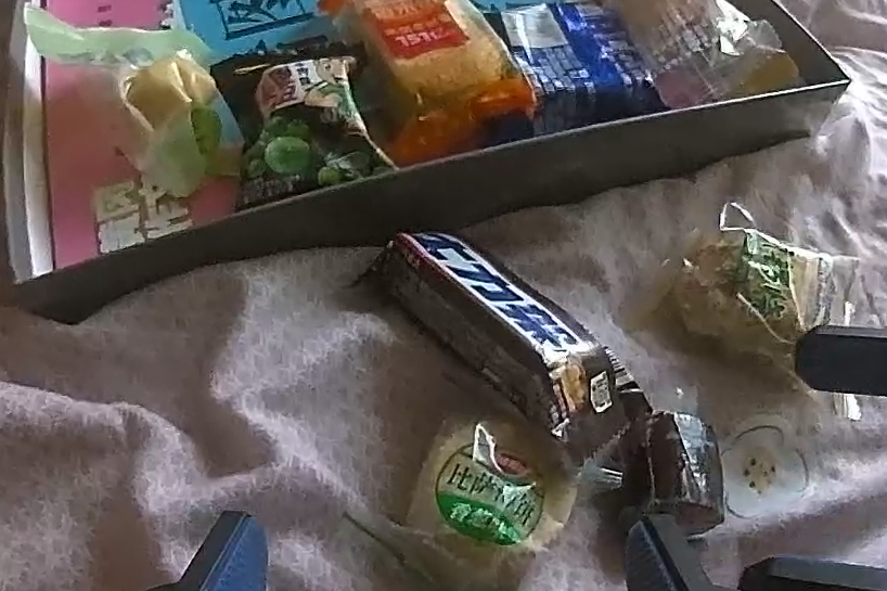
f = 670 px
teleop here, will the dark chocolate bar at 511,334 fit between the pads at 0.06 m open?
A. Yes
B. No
A
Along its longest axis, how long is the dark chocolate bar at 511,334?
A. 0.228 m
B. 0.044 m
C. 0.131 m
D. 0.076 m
D
